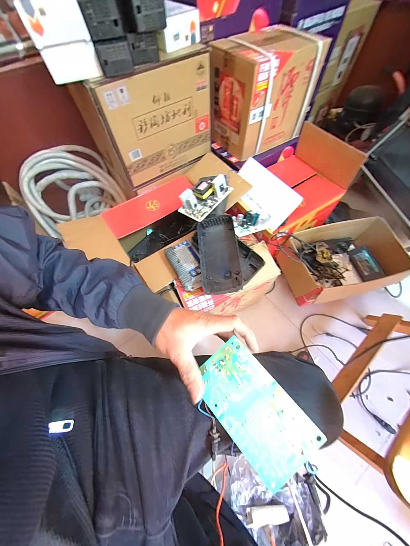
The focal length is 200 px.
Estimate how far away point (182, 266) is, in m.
0.573
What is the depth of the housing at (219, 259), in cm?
55.2
